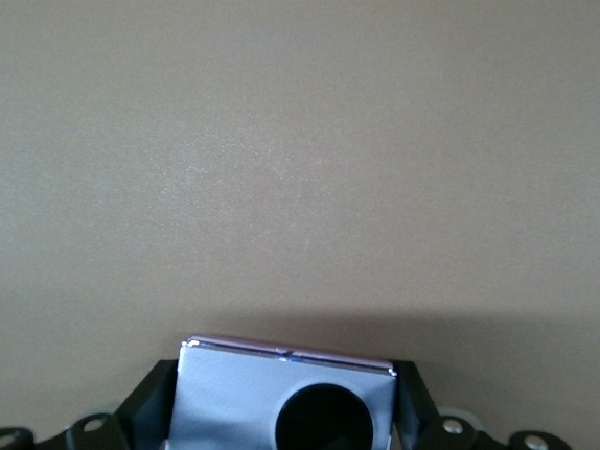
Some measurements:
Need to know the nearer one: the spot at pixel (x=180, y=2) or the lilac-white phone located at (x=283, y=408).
lilac-white phone located at (x=283, y=408)
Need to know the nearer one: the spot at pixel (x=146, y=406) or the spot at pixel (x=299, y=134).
spot at pixel (x=146, y=406)
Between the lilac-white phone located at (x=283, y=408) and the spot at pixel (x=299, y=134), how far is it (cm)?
10
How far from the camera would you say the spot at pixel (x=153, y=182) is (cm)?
16
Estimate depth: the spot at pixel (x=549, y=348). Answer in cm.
15
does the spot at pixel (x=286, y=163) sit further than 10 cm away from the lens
Yes
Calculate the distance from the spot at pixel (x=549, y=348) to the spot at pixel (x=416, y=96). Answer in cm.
11
